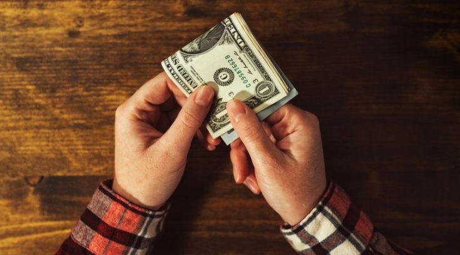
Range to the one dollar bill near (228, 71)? It's 32.9 cm away.
